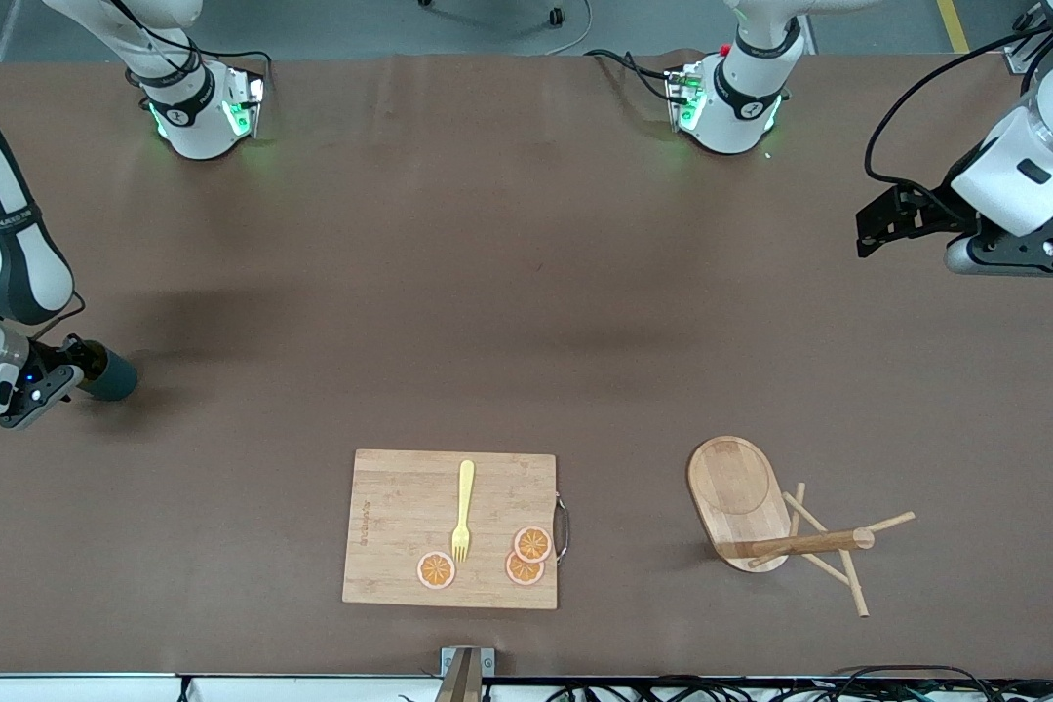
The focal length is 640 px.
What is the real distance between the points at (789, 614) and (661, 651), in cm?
20.5
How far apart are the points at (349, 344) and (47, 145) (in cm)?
77.9
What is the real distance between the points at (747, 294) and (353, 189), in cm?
76.8
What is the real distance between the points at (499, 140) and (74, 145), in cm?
86.6
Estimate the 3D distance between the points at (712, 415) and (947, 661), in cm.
47.3
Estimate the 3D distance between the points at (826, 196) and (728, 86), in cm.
29.7
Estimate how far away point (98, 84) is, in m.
1.361
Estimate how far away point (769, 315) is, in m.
1.153
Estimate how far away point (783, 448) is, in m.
1.067
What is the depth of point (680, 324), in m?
1.146
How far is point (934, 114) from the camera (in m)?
1.307
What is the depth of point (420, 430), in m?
1.091
